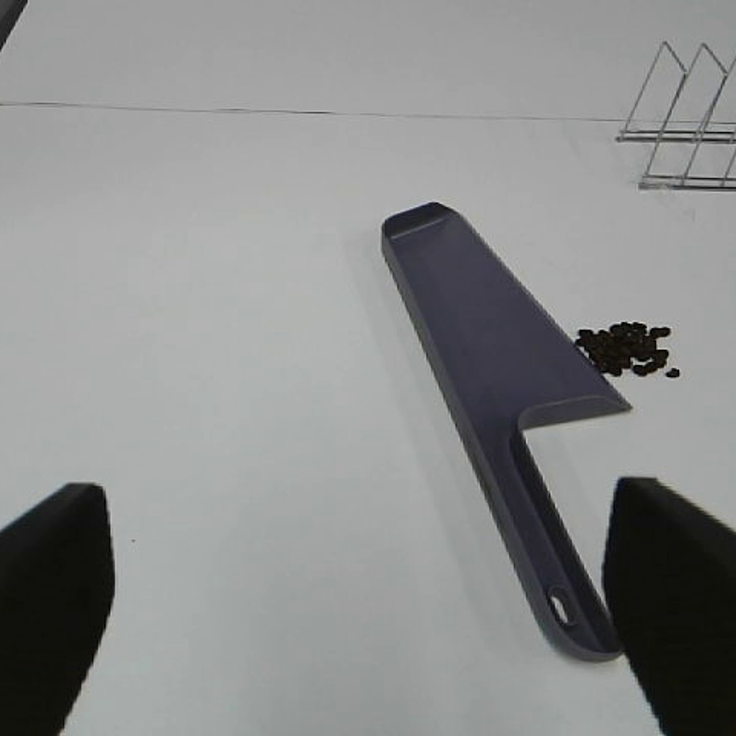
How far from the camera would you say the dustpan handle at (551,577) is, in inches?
15.0 in
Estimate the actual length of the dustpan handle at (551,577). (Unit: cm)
11.5 cm
